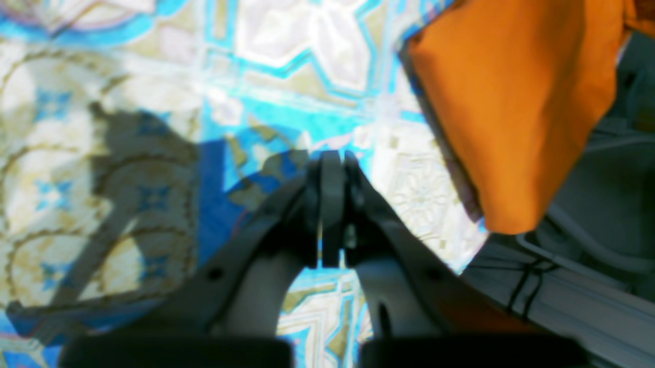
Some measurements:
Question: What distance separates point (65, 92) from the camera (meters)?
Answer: 0.083 m

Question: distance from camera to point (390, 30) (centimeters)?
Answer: 13.4 cm

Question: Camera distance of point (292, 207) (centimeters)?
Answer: 9.0 cm

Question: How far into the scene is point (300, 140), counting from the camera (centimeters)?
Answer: 12.4 cm

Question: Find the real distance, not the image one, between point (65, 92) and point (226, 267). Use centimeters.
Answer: 7.6 cm

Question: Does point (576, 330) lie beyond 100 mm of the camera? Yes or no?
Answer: Yes

